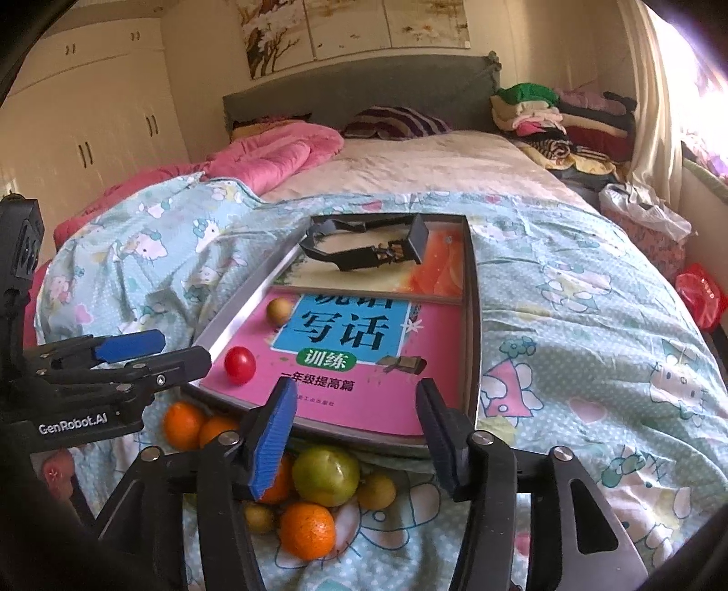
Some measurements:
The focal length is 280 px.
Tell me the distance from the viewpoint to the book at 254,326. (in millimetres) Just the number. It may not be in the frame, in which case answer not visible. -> 272
